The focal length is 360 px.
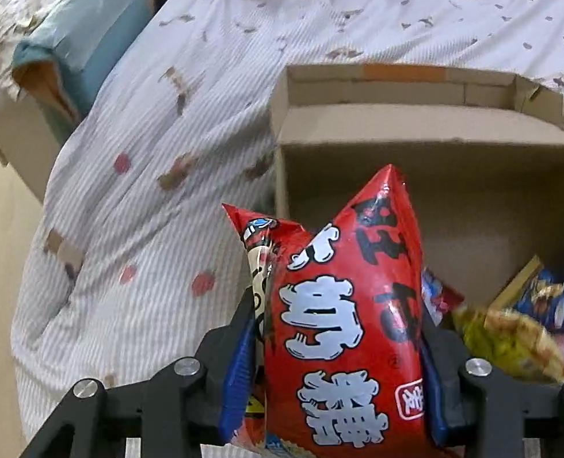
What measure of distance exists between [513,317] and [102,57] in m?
0.546

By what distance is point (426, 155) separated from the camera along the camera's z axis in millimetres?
238

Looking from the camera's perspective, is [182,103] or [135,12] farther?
[135,12]

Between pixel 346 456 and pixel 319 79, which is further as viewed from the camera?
pixel 319 79

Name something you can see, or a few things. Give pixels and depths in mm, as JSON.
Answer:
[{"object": "open brown cardboard box", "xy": [444, 163], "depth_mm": 250}]

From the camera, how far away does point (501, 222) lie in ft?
0.982

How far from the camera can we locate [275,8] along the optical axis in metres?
0.671

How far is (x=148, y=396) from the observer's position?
2.79 inches

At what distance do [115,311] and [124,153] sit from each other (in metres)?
0.180

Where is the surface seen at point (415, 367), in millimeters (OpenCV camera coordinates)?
(31, 34, 76)

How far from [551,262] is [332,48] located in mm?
470

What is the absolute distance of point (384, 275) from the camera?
86 millimetres

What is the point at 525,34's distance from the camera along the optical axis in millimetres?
531

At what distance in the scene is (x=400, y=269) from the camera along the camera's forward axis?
0.089 metres

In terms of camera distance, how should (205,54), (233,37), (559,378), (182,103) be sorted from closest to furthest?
1. (559,378)
2. (182,103)
3. (205,54)
4. (233,37)

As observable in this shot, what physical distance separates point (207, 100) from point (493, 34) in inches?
21.72

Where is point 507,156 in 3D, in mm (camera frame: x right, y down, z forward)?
(176, -56, 233)

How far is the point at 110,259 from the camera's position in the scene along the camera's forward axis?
360 millimetres
